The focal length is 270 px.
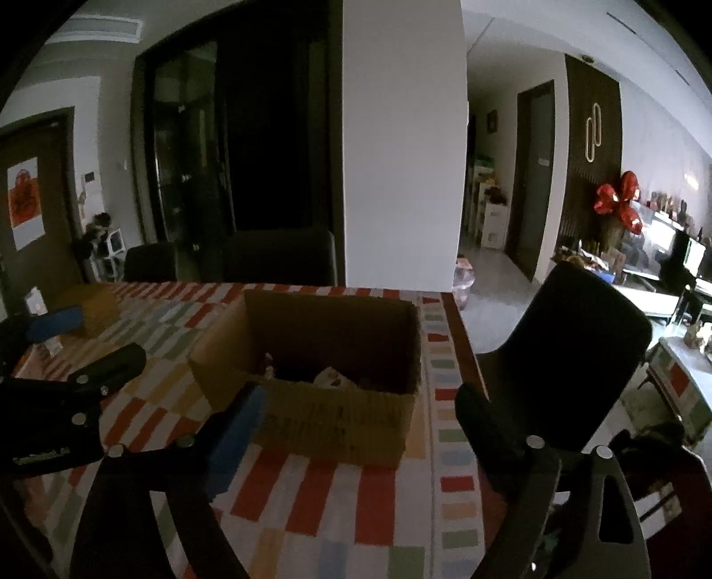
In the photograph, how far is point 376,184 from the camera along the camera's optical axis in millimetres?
1260

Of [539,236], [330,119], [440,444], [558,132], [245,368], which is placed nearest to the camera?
[440,444]

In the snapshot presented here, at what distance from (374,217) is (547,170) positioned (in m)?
2.176

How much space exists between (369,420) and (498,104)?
433.9 centimetres

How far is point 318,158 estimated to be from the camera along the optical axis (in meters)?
1.353

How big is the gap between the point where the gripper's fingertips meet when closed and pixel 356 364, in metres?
0.262

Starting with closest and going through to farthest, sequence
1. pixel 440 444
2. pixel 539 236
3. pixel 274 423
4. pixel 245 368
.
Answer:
pixel 274 423, pixel 440 444, pixel 245 368, pixel 539 236

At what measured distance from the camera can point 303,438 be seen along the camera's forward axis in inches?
10.67

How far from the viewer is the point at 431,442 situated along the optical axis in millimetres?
320

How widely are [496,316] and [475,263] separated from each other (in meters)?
1.082

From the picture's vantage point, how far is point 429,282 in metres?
1.507

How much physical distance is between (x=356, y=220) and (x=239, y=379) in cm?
124.9

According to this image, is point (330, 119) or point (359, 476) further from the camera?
point (330, 119)

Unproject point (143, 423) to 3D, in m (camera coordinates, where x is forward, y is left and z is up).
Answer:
(0.308, 0.348, -0.187)

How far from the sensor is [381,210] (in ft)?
4.350

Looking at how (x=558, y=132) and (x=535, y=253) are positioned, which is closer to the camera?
(x=558, y=132)

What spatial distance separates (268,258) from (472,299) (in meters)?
1.808

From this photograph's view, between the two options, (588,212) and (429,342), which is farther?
(588,212)

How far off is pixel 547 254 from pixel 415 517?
261.4 cm

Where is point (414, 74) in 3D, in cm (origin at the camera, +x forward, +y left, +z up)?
(93.7, -25.6, 110.1)

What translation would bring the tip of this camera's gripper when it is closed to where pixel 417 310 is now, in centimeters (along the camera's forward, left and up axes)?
(18.5, -6.5, 3.2)

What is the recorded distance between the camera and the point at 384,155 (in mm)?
1179

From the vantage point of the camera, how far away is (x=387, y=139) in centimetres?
113.6

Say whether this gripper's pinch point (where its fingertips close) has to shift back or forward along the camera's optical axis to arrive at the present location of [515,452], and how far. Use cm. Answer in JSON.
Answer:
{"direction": "back", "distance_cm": 6.2}

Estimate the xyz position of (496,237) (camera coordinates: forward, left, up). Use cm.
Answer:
(319.2, -177.7, 90.3)

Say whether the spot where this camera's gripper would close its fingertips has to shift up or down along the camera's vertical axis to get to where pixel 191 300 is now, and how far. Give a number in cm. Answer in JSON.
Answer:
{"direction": "up", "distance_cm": 5.4}

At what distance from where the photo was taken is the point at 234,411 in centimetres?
9.1
